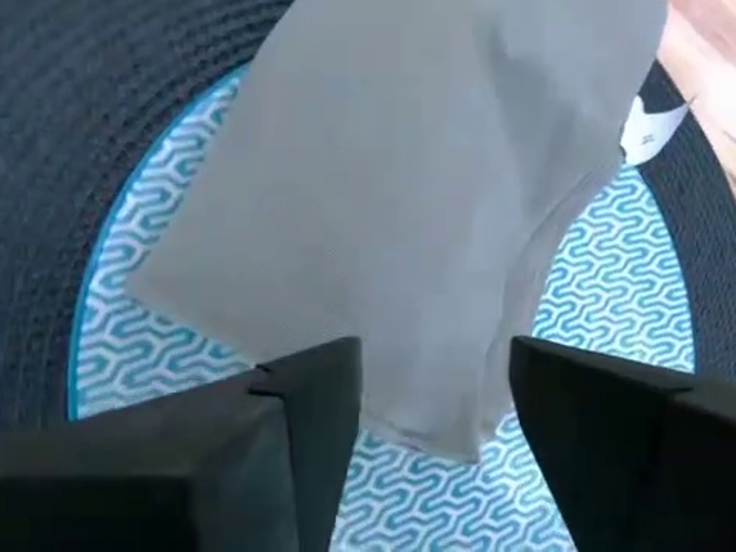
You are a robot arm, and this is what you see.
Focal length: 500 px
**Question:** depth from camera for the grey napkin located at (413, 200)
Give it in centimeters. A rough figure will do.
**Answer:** about 15cm

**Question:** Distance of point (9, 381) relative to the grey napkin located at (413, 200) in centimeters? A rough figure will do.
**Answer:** about 12cm

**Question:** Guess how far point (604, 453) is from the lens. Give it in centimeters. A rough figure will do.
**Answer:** about 7cm

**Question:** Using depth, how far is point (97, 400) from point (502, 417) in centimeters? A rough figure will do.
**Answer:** about 12cm

